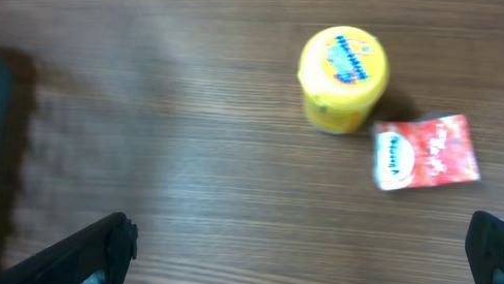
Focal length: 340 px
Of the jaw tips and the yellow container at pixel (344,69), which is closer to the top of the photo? The yellow container at pixel (344,69).
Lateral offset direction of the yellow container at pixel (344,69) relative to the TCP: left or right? Right.
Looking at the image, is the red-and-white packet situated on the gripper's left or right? Right.
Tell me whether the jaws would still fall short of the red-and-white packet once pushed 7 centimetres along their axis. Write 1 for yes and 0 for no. 1
